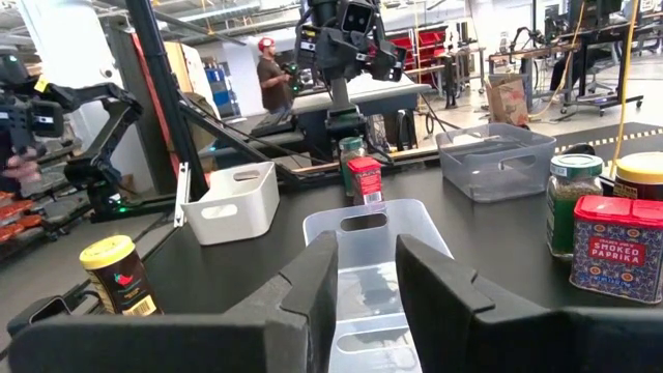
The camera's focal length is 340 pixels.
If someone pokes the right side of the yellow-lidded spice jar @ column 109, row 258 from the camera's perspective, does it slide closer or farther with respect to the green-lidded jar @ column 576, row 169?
Farther
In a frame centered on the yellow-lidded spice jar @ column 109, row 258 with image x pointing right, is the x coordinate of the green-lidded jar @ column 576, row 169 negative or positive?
Positive
